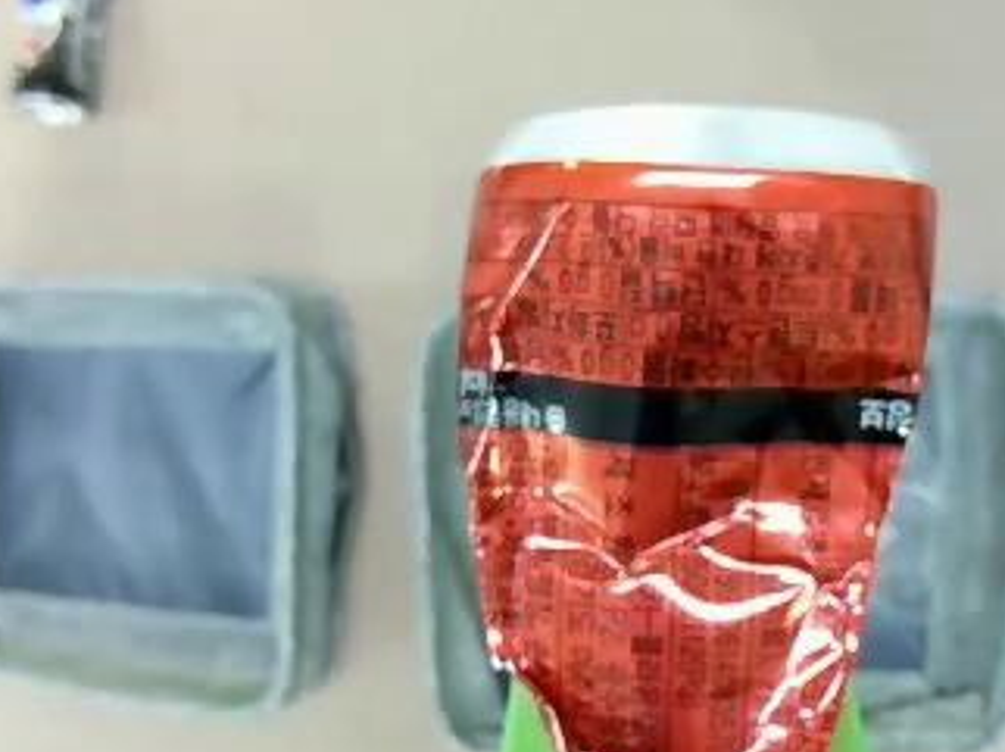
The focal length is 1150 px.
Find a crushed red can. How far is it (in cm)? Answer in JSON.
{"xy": [697, 279], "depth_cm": 9.7}
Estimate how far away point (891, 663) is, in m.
0.58
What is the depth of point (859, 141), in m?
0.10
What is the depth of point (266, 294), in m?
0.54
